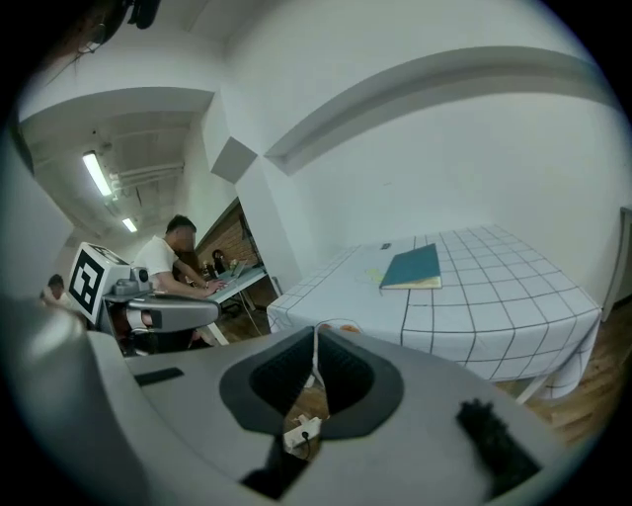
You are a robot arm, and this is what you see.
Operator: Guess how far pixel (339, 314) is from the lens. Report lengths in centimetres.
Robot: Approximately 32.6 centimetres.
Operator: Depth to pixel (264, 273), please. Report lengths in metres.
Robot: I'd say 1.196 metres.
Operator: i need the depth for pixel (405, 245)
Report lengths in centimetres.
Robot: Depth: 58.3 centimetres.
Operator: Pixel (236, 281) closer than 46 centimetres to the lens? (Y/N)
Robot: N
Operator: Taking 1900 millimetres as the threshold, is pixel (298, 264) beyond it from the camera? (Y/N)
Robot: N
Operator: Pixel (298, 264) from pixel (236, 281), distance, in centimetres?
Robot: Estimated: 58.0 centimetres.
